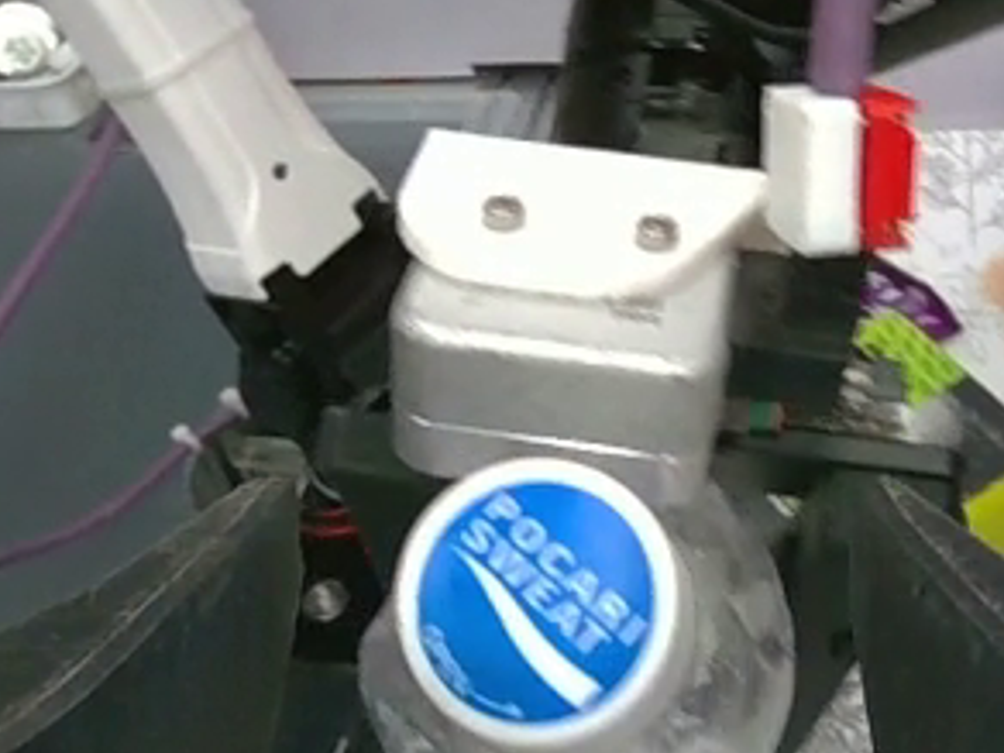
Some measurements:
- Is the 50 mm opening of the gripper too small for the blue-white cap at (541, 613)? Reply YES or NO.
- NO
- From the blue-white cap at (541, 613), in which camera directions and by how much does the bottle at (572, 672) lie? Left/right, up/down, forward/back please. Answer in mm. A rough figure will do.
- 3 mm to the right; 5 mm down; 2 mm back
